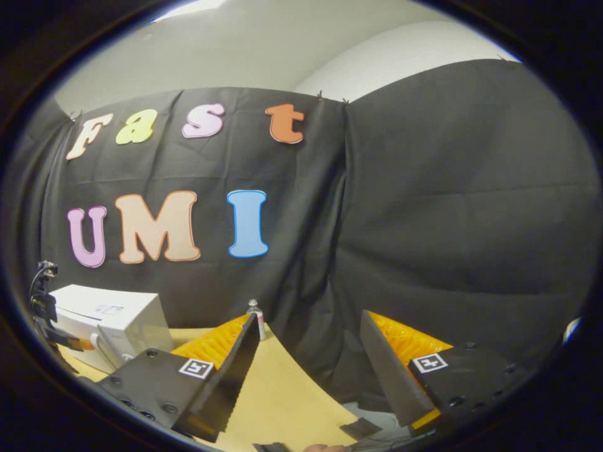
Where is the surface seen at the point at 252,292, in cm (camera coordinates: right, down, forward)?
(-21.8, 32.8, 82.6)

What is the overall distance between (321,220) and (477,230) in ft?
2.203

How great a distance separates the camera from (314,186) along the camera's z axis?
2.982 ft

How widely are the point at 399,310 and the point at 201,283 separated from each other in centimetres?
78.4

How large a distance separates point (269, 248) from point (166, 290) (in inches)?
20.04

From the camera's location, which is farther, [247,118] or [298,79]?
[298,79]

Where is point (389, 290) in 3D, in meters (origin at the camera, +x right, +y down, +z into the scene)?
(0.327, 0.273, 0.664)

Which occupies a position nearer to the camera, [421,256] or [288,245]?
[421,256]

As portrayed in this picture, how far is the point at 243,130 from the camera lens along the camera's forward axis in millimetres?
844

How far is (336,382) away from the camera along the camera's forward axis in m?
0.825

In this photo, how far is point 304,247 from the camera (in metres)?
0.933

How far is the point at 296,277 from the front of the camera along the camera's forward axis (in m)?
0.909

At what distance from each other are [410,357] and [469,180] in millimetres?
664

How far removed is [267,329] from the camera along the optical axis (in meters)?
0.750

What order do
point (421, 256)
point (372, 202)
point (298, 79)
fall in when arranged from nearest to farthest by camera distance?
point (421, 256), point (372, 202), point (298, 79)

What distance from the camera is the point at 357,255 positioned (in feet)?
2.756

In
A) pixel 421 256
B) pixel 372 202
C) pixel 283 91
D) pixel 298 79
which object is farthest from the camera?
pixel 298 79

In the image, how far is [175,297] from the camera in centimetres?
68.9

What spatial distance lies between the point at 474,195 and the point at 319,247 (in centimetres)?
70.6

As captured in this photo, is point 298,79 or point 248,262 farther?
point 298,79

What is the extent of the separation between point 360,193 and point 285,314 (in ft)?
2.413

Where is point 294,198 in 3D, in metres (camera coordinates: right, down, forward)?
(-0.030, -0.140, 0.907)

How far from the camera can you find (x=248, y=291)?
0.821 m
